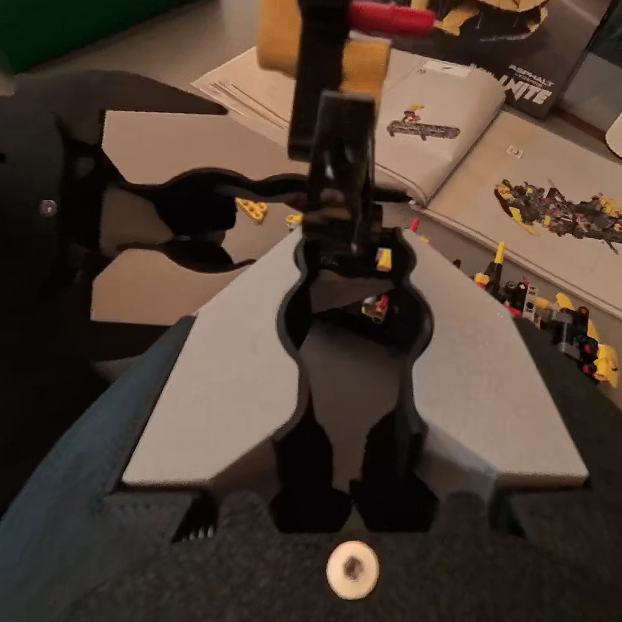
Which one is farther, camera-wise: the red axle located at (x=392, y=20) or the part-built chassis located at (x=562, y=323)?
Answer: The part-built chassis.
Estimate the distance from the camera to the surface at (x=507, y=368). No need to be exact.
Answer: 8 cm.
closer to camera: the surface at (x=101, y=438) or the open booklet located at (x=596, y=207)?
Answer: The surface at (x=101, y=438).
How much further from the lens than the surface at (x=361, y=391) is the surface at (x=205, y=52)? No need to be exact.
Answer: 17 cm.
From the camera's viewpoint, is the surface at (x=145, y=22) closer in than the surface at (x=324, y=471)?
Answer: No.
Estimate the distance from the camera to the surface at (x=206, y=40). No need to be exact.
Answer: 47 cm.
